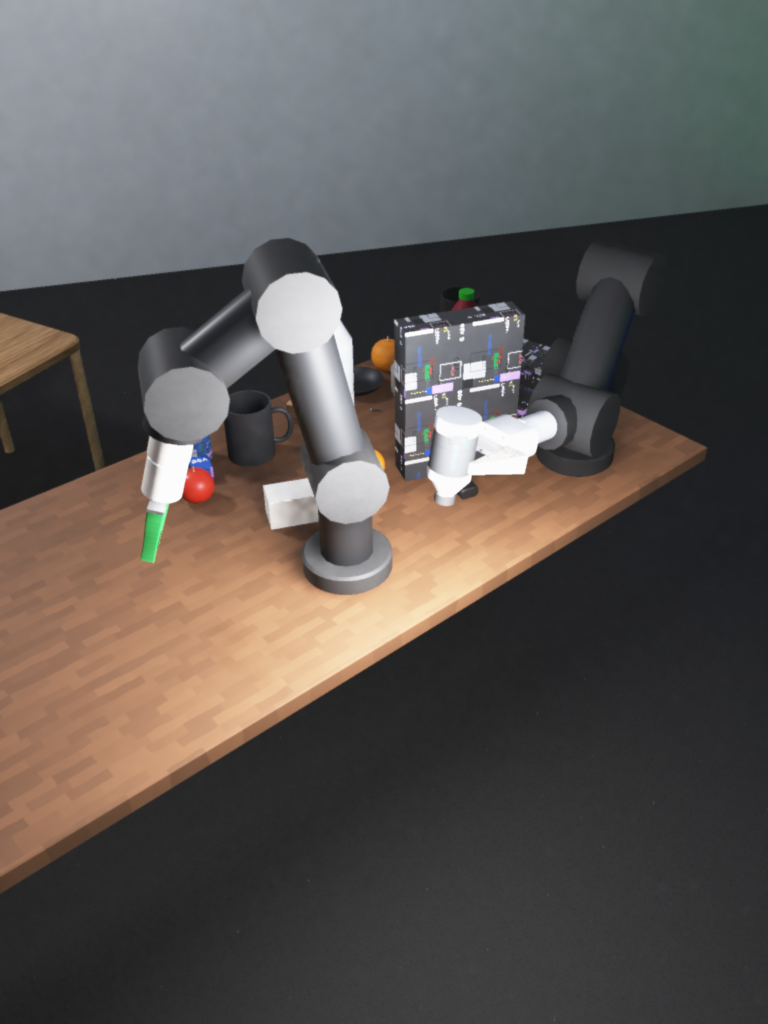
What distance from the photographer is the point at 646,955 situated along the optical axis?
1655 mm

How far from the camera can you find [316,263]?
120.5 centimetres

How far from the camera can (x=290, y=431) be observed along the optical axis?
5.755 ft

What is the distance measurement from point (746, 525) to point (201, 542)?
162.9cm

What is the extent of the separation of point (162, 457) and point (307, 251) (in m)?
0.33

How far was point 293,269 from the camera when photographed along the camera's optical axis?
45.85 inches

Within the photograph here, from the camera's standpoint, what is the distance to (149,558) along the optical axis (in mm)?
1380

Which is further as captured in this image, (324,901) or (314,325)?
(324,901)

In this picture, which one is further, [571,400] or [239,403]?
[239,403]

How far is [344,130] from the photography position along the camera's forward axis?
12.679 ft

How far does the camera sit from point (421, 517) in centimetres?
161.7

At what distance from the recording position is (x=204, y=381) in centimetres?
120.7

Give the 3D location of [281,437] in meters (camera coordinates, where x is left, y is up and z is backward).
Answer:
(0.185, 0.134, -1.764)

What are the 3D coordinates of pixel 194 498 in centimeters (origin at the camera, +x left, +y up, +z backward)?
(31.6, 2.3, -162.8)

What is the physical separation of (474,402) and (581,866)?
2.864 ft

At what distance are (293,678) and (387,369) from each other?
85.6 centimetres

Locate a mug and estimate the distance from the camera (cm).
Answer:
(252,429), 169.9 cm

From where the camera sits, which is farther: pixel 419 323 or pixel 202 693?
pixel 419 323
